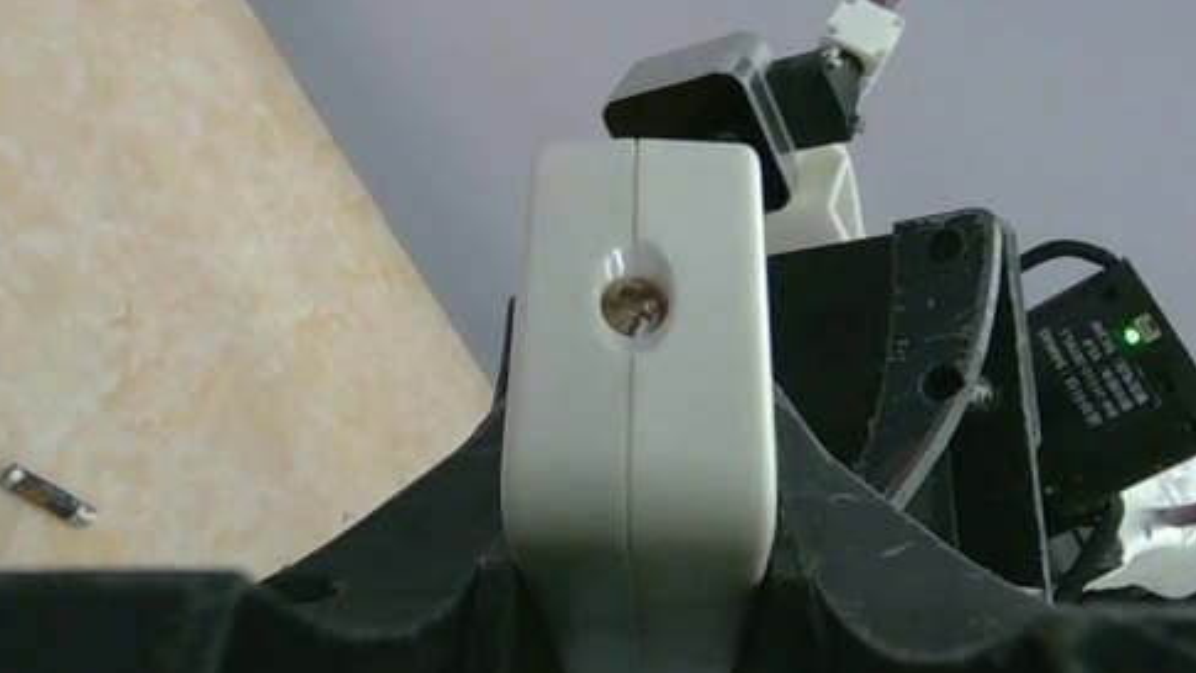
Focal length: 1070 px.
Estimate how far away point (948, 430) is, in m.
0.196
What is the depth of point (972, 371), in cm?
20.3
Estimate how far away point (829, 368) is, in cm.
23.9
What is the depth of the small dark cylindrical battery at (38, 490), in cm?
45.6
